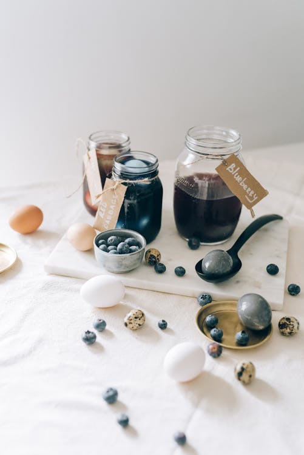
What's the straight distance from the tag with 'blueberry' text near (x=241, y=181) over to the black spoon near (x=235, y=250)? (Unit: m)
Looks like 0.10 metres.
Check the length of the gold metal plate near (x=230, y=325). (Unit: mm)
Roughly 96 millimetres.
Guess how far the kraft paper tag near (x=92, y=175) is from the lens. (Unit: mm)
About 1124 millimetres.
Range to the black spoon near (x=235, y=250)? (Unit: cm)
The black spoon near (x=235, y=250) sits about 107 centimetres away.
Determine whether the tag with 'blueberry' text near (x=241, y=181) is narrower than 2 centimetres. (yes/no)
no
